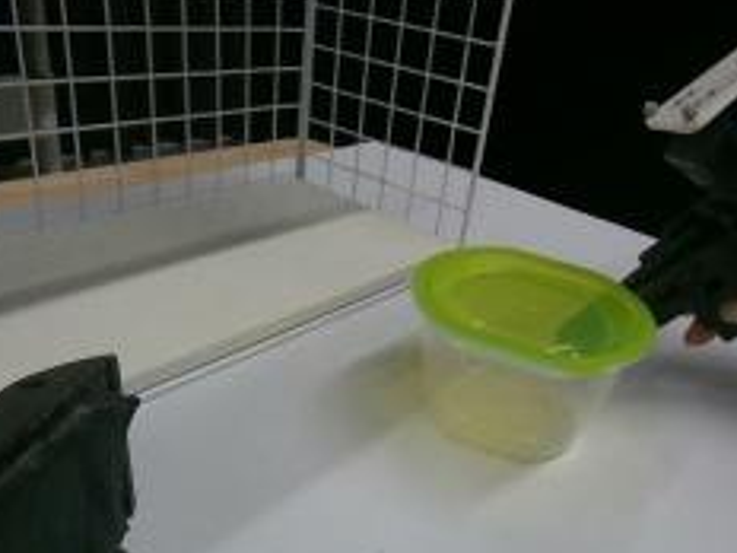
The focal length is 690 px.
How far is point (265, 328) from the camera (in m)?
0.34
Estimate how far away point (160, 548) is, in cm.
23.3
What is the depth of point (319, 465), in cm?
28.0
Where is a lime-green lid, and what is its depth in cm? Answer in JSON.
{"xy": [535, 306], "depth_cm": 33.5}
